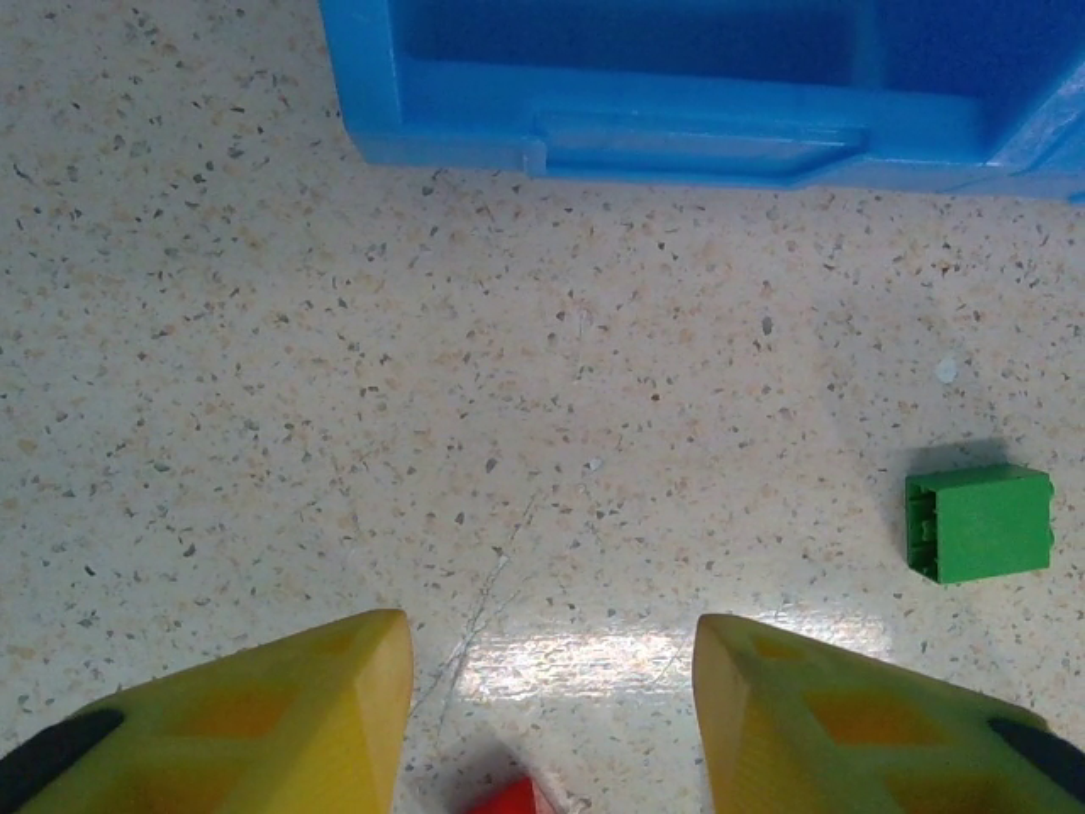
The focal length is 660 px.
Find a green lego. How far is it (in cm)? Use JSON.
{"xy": [977, 521], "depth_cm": 20.3}
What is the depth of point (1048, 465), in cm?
22.1
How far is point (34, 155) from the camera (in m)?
0.176
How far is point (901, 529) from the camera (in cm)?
21.7
